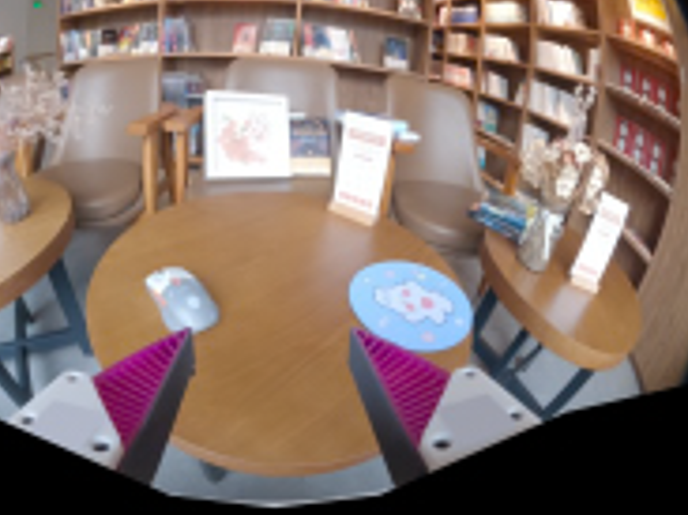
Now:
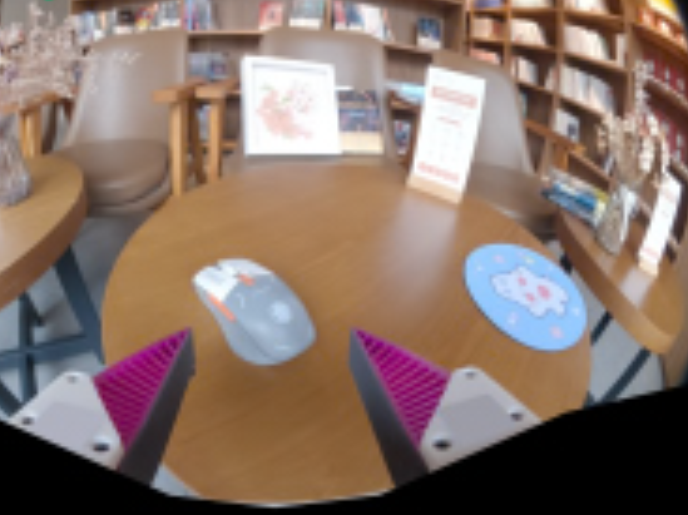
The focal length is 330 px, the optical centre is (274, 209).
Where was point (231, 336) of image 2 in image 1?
[166, 318]
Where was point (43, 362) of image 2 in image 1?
[35, 352]
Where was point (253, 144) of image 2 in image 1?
[213, 169]
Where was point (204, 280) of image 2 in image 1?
[152, 281]
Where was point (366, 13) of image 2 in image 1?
[334, 35]
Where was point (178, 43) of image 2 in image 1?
[152, 73]
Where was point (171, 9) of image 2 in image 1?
[151, 31]
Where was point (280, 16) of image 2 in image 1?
[253, 38]
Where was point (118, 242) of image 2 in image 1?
[99, 251]
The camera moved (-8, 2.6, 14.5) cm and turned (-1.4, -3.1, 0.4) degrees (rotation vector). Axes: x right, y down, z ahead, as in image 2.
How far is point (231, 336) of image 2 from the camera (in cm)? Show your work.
Match in image 1: (166, 318)
Lens distortion: too large to triangulate
Depth ≈ 25.4 cm
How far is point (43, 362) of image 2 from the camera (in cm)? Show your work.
Match in image 1: (35, 352)
Lens distortion: too large to triangulate
Depth ≈ 62.2 cm
